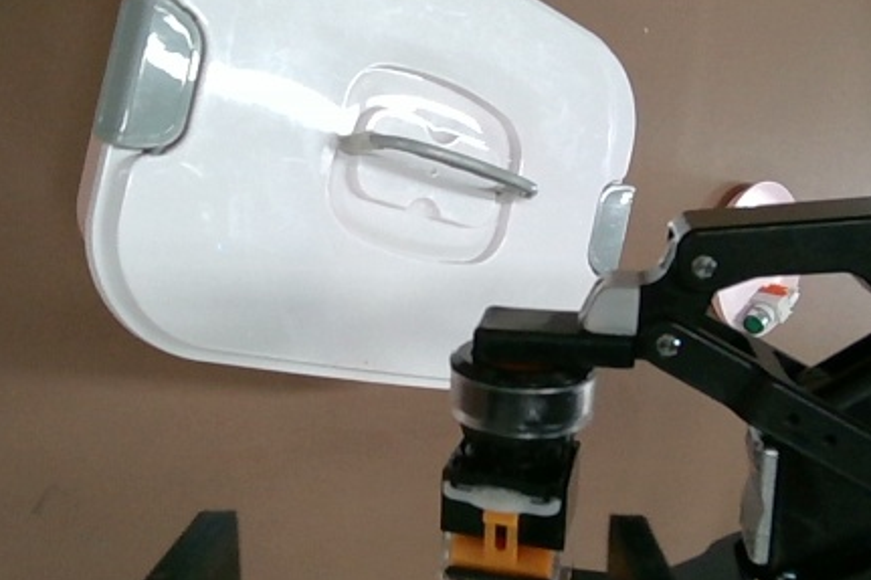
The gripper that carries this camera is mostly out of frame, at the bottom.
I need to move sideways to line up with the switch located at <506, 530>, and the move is 2.0 centimetres right.
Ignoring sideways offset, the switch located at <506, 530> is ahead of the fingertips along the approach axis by 4.4 centimetres.
